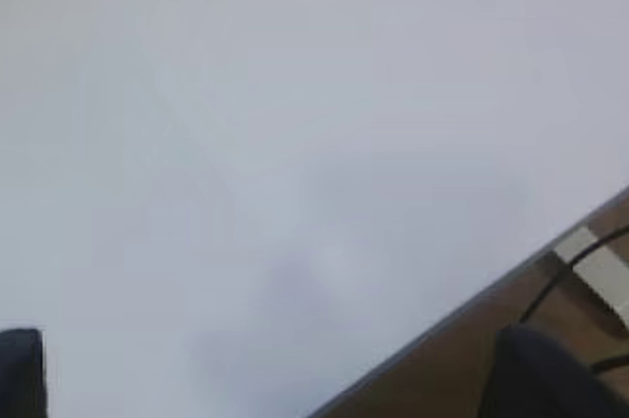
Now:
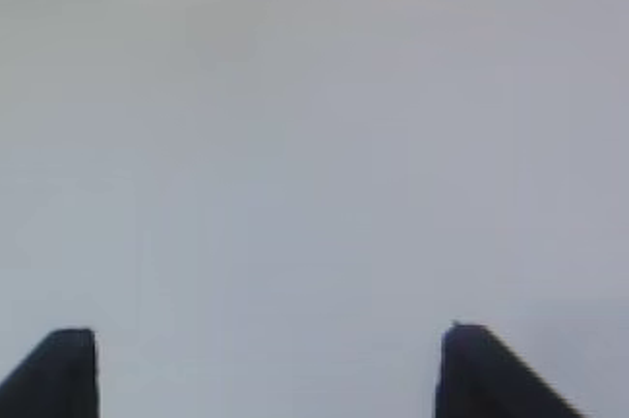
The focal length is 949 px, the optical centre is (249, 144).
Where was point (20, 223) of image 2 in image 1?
out of view
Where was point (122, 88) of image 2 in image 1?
out of view
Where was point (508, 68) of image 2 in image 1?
[178, 59]
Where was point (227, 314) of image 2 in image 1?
out of view
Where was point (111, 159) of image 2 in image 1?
out of view
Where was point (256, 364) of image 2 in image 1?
out of view
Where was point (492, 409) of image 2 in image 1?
on the gripper
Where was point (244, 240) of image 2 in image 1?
out of view
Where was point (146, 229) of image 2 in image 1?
out of view
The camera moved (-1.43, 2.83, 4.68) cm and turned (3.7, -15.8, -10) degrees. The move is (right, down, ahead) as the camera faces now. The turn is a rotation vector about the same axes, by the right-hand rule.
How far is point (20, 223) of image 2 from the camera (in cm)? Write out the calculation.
Same point in image 1: out of view, so can't triangulate
Estimated depth ≈ 40.2 cm
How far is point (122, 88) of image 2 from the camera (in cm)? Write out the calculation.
Same point in image 1: out of view, so can't triangulate
Estimated depth ≈ 44.5 cm
